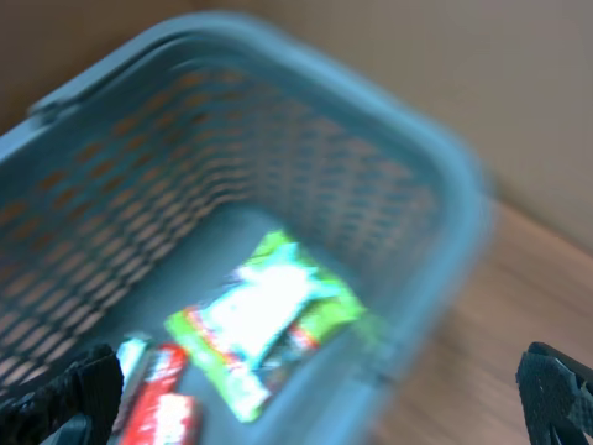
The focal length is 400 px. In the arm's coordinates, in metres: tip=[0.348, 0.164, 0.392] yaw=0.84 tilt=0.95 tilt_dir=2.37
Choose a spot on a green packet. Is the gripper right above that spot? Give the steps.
Green packet: at (266, 314)
Going straight down, the gripper lands at: (295, 423)
Gap right in the image ≈ -0.036 m
Gap up in the image ≈ 0.103 m
Image right, in the arm's axes = (cos(yaw), sin(yaw)) = (cos(0.84), sin(0.84)) = (0.667, 0.745)
Image up, in the arm's axes = (-sin(yaw), cos(yaw)) = (-0.745, 0.667)
Move = gap right · image right + gap up · image up = -0.036 · (0.667, 0.745) + 0.103 · (-0.745, 0.667) = (-0.101, 0.042) m
New position = tip + move = (0.348, 0.164) + (-0.101, 0.042) = (0.247, 0.206) m
Length of the move = √((-0.101)² + 0.042²) = 0.109 m
Lined up (within 0.02 m)? 0.109 ≥ 0.02, so no
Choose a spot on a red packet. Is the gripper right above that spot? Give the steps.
Red packet: at (162, 402)
Going straight down, the gripper lands at: (295, 423)
Gap right in the image ≈ -0.134 m
Gap up in the image ≈ 0.016 m
Image right, in the arm's axes = (cos(yaw), sin(yaw)) = (cos(0.84), sin(0.84)) = (0.667, 0.745)
Image up, in the arm's axes = (-sin(yaw), cos(yaw)) = (-0.745, 0.667)
Move = gap right · image right + gap up · image up = -0.134 · (0.667, 0.745) + 0.016 · (-0.745, 0.667) = (-0.101, -0.089) m
New position = tip + move = (0.348, 0.164) + (-0.101, -0.089) = (0.247, 0.075) m
Length of the move = √((-0.101)² + (-0.089)²) = 0.135 m
Lined up (within 0.02 m)? 0.135 ≥ 0.02, so no
